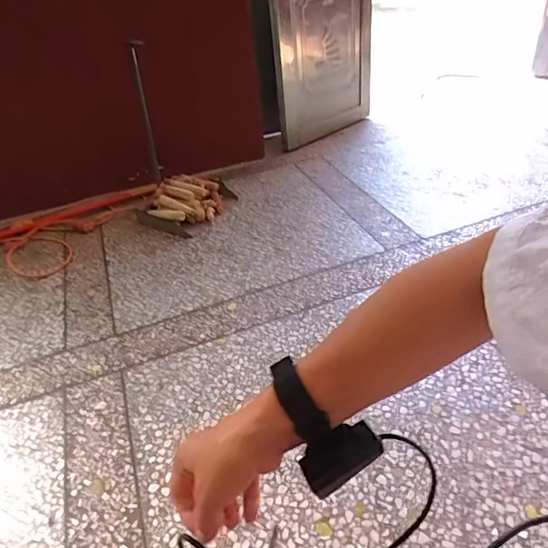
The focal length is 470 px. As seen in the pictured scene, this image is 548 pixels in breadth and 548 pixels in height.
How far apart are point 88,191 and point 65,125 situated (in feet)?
0.966

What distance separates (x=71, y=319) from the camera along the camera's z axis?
1.379 metres

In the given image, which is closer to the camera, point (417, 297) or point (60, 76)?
point (417, 297)

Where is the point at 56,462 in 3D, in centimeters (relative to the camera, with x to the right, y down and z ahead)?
(-46.2, 40.1, 100.1)

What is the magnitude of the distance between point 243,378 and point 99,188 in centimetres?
115.9

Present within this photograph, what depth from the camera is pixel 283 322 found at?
1.295 metres

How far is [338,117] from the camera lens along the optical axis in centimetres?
242.5

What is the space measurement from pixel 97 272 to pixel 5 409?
541 mm

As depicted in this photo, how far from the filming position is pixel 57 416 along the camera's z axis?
110.3 centimetres

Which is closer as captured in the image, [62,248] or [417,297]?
[417,297]

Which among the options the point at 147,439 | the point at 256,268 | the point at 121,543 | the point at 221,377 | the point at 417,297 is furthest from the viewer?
the point at 256,268

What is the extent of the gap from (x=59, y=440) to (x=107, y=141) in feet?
3.694

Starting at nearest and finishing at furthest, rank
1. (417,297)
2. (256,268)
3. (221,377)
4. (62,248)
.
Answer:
(417,297) < (221,377) < (256,268) < (62,248)

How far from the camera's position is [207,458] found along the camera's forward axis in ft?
1.227

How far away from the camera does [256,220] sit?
1.728 m

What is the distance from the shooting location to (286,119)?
220.7cm

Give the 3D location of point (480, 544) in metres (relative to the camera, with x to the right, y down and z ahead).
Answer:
(0.354, 0.464, 0.808)

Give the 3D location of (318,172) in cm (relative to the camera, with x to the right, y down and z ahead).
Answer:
(19.3, -43.7, 202.1)

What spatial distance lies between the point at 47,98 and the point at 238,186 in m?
0.762

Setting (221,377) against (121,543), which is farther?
(221,377)

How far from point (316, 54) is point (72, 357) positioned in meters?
1.723

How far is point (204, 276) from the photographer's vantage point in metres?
1.500

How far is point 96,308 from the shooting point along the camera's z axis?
140.9 centimetres
